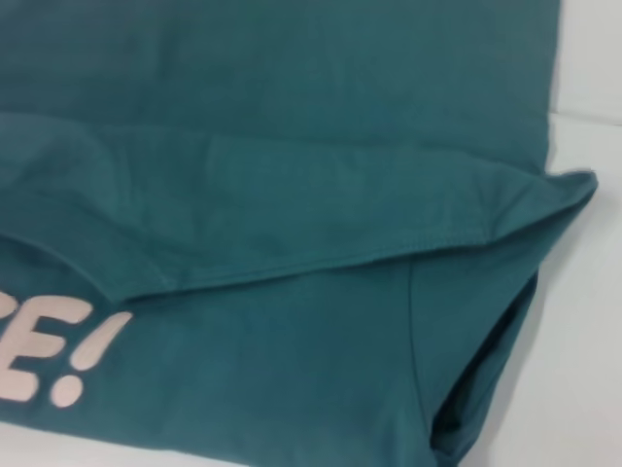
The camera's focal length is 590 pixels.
Q: Kindly provide the distance between the spot at (209, 136) and the spot at (361, 109). [cm] Digits only.
A: 8.7
Q: Kindly provide the distance between the spot at (86, 137) and the spot at (582, 98). [cm] Digits only.
A: 28.1
Q: Kindly provide the distance between the spot at (281, 77) and the spot at (185, 48). [cm] Digits only.
A: 6.9
Q: Is distance camera to the spot at (582, 98) smaller than 20cm? Answer yes or no.
A: no
Q: Guess how far the spot at (185, 48) is from the lens. [cm] Digits only.
A: 37.5
Q: distance from camera to the spot at (140, 232) (cm)? Digits only.
A: 30.1
